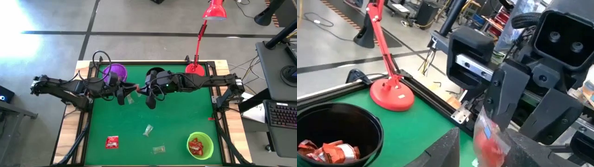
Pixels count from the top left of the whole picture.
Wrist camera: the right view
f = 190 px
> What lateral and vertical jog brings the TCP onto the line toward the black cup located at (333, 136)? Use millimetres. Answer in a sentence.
Move 302 mm left and 149 mm down.
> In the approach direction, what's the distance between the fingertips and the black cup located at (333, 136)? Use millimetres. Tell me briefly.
The black cup located at (333, 136): 256 mm.
